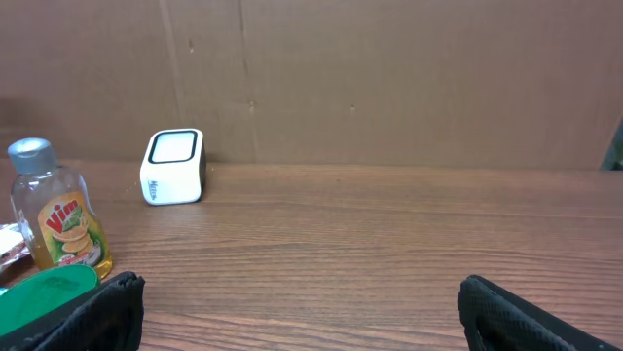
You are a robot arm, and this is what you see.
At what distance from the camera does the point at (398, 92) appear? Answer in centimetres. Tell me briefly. The depth is 56.9 centimetres.
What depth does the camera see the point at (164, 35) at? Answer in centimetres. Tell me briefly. About 56.9 centimetres from the camera.
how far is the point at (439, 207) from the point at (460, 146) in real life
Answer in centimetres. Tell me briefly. approx 18.1 centimetres
